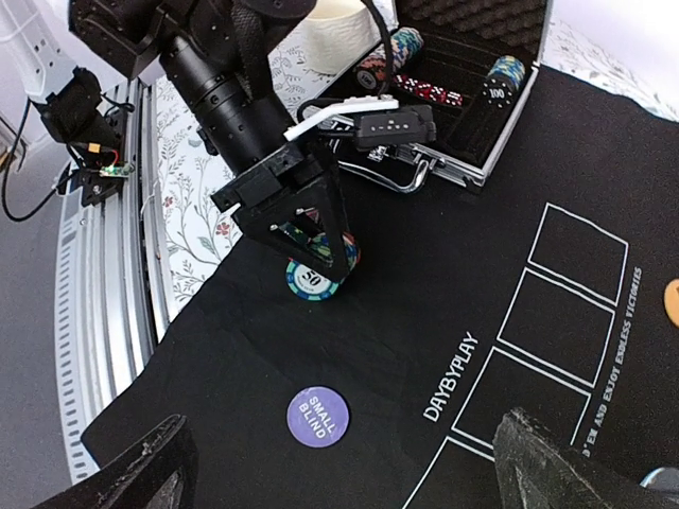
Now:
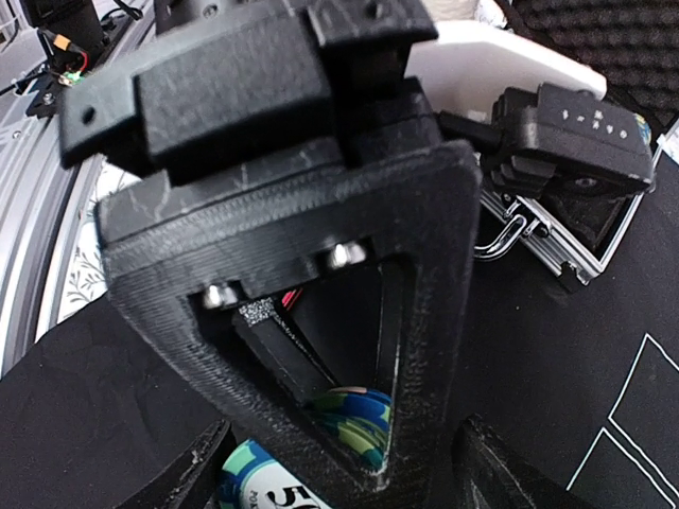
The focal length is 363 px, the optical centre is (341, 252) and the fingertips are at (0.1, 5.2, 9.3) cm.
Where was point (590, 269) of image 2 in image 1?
[478, 176]
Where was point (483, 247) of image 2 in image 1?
[407, 185]
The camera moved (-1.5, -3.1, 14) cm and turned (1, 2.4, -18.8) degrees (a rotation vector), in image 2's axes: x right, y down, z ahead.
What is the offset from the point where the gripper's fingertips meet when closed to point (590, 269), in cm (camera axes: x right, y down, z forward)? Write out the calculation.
In image 1: (478, 176)
Lens distortion: too large to triangulate
Estimated depth ≈ 17.0 cm
Right of the camera ≈ 14.0 cm
Down from the camera ≈ 1.0 cm
From the fingertips = (right, down, depth) − fingertips = (14.0, 1.0, 17.0) − (0.1, 5.2, 9.3) = (13.9, -4.2, 7.7) cm
Would closing now pinch that exact spot? no
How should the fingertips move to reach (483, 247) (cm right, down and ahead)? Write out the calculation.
In image 1: (407, 185)
Lens distortion: small
With the camera's turn undone = (407, 185) rotated by (-1, -2.4, 18.8) degrees = (408, 214)
Parallax in x = 408 − 483 = -75 px
Pixels from centre = 408 − 341 = 67 px
Depth = (focal length × move right − pixels from centre × move ahead) ÷ parallax = (363 × (-1.5) − 67 × 14) ÷ (-75) = (-544.5 − 938) ÷ (-75) = -1482.5 ÷ (-75) = 19.8 cm
Right of the camera ≈ 8.1 cm
Down from the camera ≈ -0.3 cm
From the fingertips = (right, down, depth) − fingertips = (8.1, -0.3, 19.8) − (0.1, 5.2, 9.3) = (8.0, -5.5, 10.5) cm
Would closing now pinch that exact spot? no
